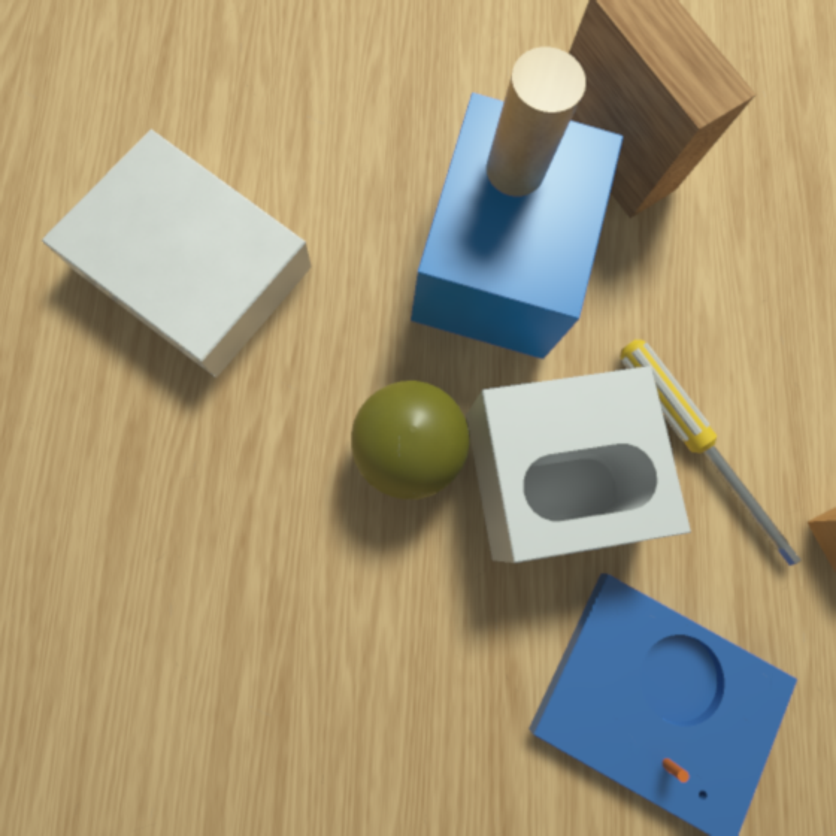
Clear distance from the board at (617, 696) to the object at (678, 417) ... 4.9 cm
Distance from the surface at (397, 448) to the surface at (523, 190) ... 13.2 cm
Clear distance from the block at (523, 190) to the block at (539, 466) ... 2.4 cm
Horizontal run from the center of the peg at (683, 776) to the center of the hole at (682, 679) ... 3.9 cm
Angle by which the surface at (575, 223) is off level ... 0 deg
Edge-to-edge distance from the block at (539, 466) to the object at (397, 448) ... 0.6 cm
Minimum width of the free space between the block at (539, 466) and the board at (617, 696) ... 1.5 cm
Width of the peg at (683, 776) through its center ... 0.5 cm
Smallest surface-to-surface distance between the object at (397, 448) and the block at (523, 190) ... 4.0 cm
